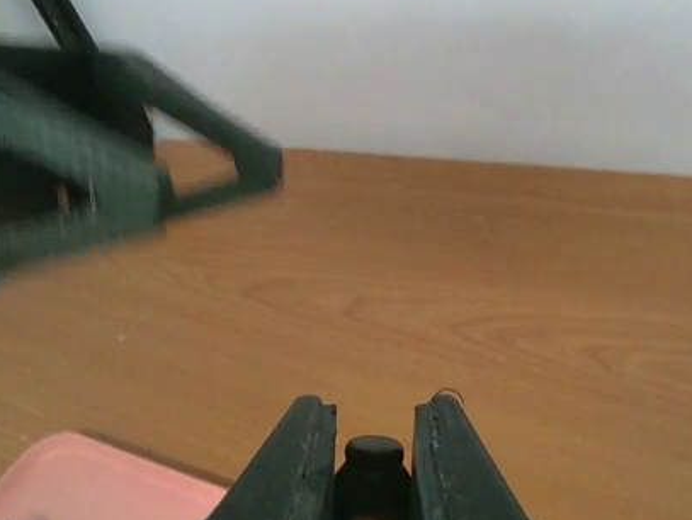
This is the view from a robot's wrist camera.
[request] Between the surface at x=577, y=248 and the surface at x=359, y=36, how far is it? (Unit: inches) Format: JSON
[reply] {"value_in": 10.8}
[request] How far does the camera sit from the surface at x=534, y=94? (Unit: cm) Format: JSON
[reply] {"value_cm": 54.8}
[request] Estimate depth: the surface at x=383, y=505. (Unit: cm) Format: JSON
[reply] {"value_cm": 9.6}
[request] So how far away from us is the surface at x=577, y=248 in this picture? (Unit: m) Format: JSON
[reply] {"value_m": 0.512}
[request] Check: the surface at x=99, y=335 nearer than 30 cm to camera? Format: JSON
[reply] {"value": false}
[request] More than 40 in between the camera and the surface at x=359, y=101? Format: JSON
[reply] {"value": false}
